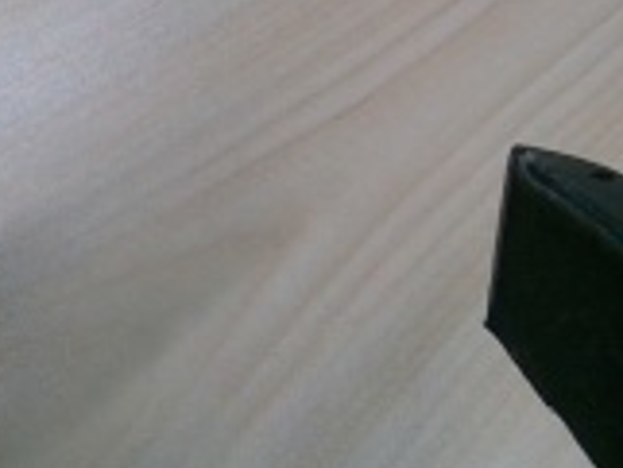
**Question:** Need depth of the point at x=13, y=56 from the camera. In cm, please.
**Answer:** 13.1 cm.

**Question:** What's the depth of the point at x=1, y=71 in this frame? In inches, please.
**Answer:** 5.1 in.

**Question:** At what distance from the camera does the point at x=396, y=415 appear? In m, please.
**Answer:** 0.149 m.

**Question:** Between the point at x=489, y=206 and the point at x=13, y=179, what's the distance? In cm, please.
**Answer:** 9.1 cm.

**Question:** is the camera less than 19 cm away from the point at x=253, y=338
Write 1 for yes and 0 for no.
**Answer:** 1

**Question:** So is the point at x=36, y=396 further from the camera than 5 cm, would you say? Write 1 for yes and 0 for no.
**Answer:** 1

